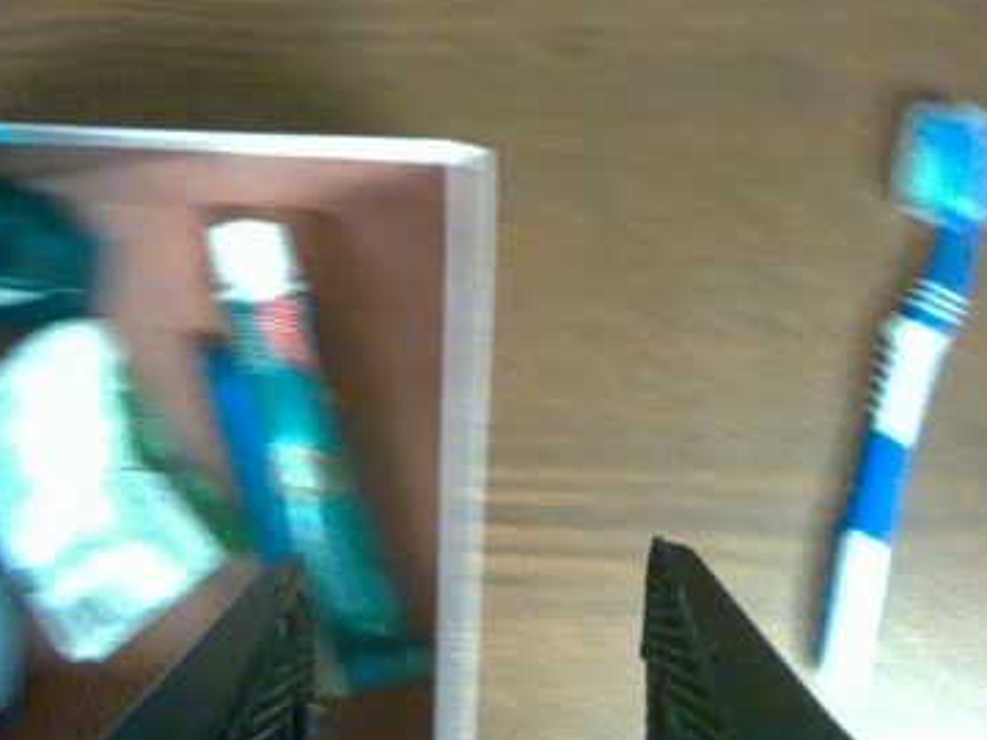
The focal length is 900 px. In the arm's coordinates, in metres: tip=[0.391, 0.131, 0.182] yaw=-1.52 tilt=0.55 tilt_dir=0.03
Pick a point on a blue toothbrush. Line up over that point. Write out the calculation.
Blue toothbrush: pixel (949, 180)
Going straight down, the gripper lands at: (439, 458)
Gap right in the image ≈ 0.167 m
Gap up in the image ≈ 0.091 m
Image right, in the arm's axes = (cos(yaw), sin(yaw)) = (cos(-1.52), sin(-1.52)) = (0.051, -0.999)
Image up, in the arm's axes = (-sin(yaw), cos(yaw)) = (0.999, 0.051)
Move = gap right * image right + gap up * image up = 0.167 * (0.051, -0.999) + 0.091 * (0.999, 0.051) = (0.099, -0.162) m
Goal = tip + move = (0.391, 0.131) + (0.099, -0.162) = (0.490, -0.031) m
Distance to move = sqrt(0.099^2 + (-0.162)^2) = 0.190 m
Already lined up (within 0.02 m)? 0.190 >= 0.02, so no
